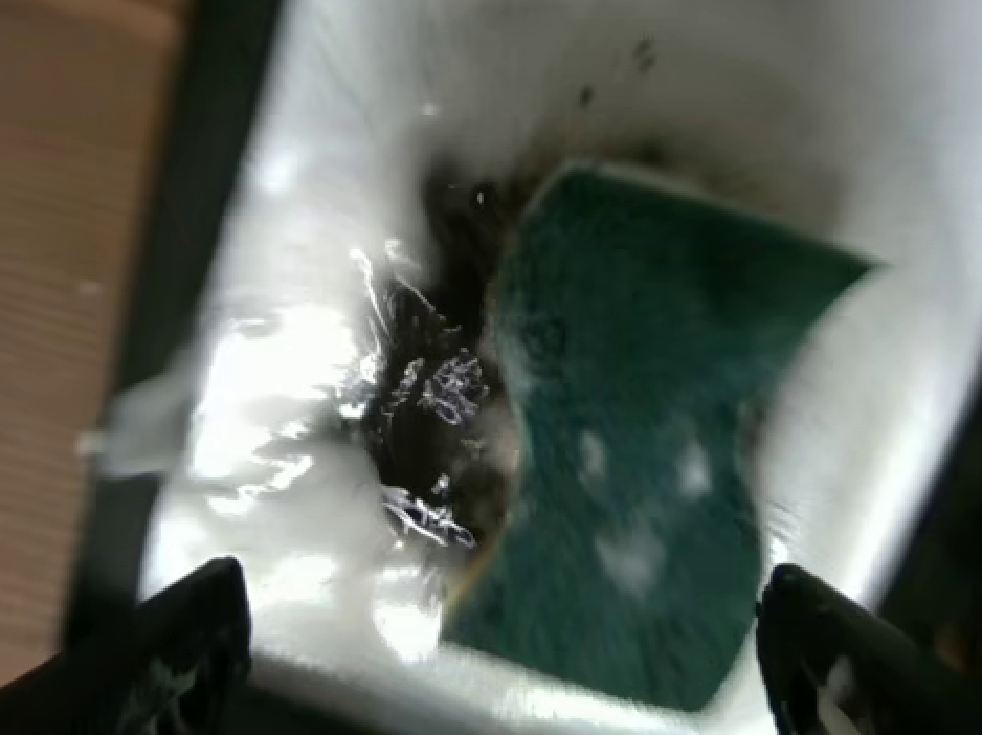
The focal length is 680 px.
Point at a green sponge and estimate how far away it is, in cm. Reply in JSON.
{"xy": [662, 296], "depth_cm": 13.3}
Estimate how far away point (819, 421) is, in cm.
16.5
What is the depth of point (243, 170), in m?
0.17
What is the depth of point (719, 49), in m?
0.15
